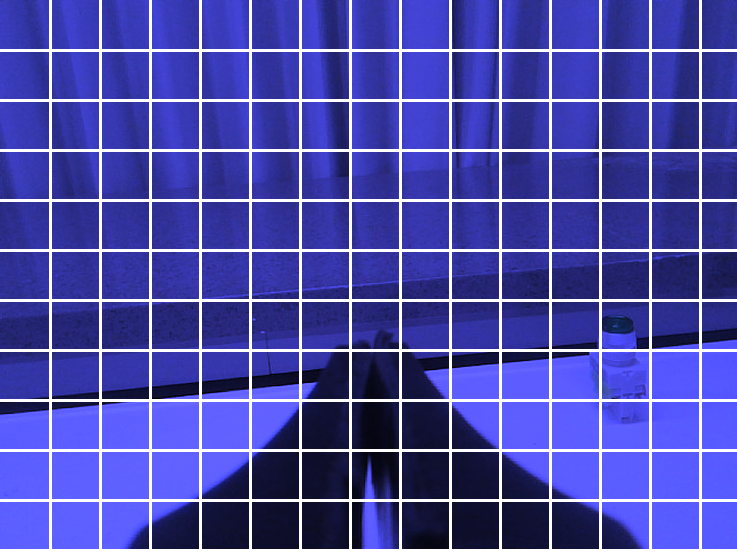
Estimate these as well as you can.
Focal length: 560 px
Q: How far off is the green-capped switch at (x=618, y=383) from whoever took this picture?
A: Roughly 17.2 inches from the viewpoint.
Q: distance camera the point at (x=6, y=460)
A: Approximately 17.8 inches.
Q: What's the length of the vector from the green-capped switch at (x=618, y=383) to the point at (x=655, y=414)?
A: About 2.1 inches.
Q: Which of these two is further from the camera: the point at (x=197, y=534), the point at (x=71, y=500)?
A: The point at (x=71, y=500) is the farther one.
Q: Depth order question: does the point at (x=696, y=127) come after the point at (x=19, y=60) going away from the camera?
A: Yep.
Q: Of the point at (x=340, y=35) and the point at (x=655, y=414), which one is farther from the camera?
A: The point at (x=340, y=35) lies farther out.
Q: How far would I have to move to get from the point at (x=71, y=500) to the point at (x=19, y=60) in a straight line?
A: It's about 36.2 inches.
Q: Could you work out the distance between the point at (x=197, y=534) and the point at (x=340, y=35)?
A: approx 43.9 inches
